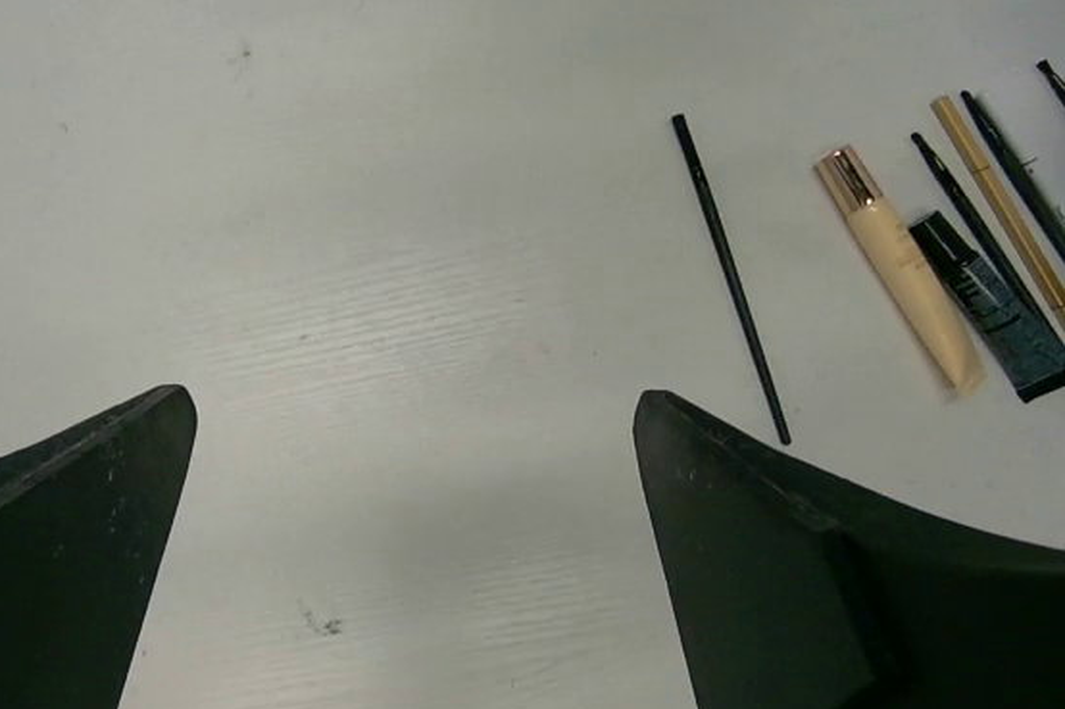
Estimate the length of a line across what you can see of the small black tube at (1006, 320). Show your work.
Physical span ≈ 9.6 cm
Opposite edges: (934, 212), (1053, 389)
Span in the image = √((1053 − 934)² + (389 − 212)²) = 213 px
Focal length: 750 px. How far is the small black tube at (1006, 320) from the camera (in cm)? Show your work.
Distance from the camera = focal length × physical span / span in the image = 750 × 9.6 / 213 = 33.8 cm
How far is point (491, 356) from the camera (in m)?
0.348
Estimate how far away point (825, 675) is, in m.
0.077
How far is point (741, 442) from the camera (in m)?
0.110
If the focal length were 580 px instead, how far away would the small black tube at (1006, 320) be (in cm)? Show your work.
Distance from the camera = focal length × physical span / span in the image = 580 × 9.6 / 213 = 26.1 cm
